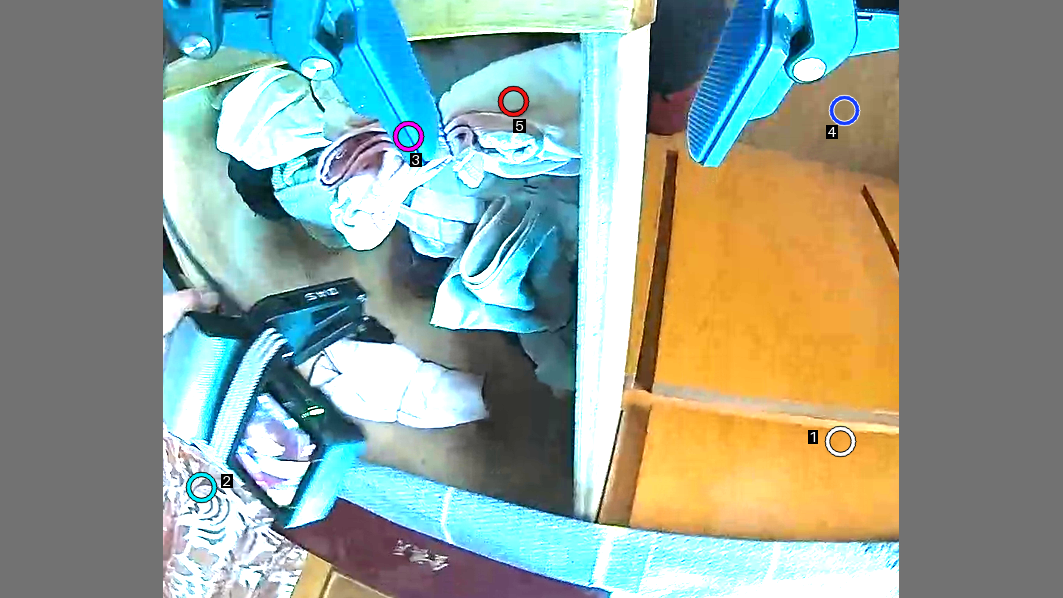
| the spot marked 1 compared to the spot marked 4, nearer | spot marked 1 |
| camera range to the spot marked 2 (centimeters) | 50.3 |
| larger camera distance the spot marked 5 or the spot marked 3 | spot marked 5 |
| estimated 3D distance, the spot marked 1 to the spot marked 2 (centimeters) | 80.2 |
